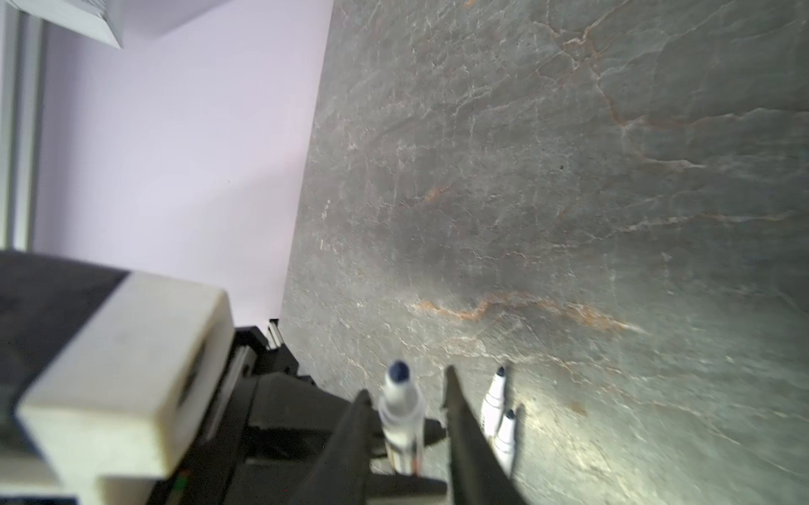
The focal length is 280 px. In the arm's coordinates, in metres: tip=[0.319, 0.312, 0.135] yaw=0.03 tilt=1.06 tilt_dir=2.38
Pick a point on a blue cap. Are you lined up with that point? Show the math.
Blue cap: at (397, 370)
Spot straight below the gripper: (406, 405)
Offset right in the picture ≈ 0.018 m, after correcting for the viewing angle (in raw pixels, the point is left of the landing spot)
Offset up in the picture ≈ 0.015 m
Picture right, in the arm's axes = (cos(yaw), sin(yaw)) = (cos(0.03), sin(0.03)) = (1.000, 0.030)
Picture up, in the arm's axes = (-sin(yaw), cos(yaw)) = (-0.030, 1.000)
Move = offset right · picture right + offset up · picture up = 0.018 · (1.000, 0.030) + 0.015 · (-0.030, 1.000) = (0.018, 0.016) m
Goal = tip + move = (0.319, 0.312) + (0.018, 0.016) = (0.337, 0.328) m
Length of the move = √(0.018² + 0.016²) = 0.024 m
Lined up (within 0.02 m)? 0.024 ≥ 0.02, so no
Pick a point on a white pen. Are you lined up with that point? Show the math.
White pen: at (493, 407)
Spot straight below the gripper: (406, 405)
Offset right in the picture ≈ -0.046 m, after correcting for the viewing angle (in raw pixels, the point is right of the landing spot)
Offset up in the picture ≈ -0.034 m
Picture right, in the arm's axes = (cos(yaw), sin(yaw)) = (cos(0.03), sin(0.03)) = (1.000, 0.030)
Picture up, in the arm's axes = (-sin(yaw), cos(yaw)) = (-0.030, 1.000)
Move = offset right · picture right + offset up · picture up = -0.046 · (1.000, 0.030) + (-0.034) · (-0.030, 1.000) = (-0.045, -0.035) m
Goal = tip + move = (0.319, 0.312) + (-0.045, -0.035) = (0.274, 0.277) m
Length of the move = √((-0.045)² + (-0.035)²) = 0.057 m
Lined up (within 0.02 m)? 0.057 ≥ 0.02, so no
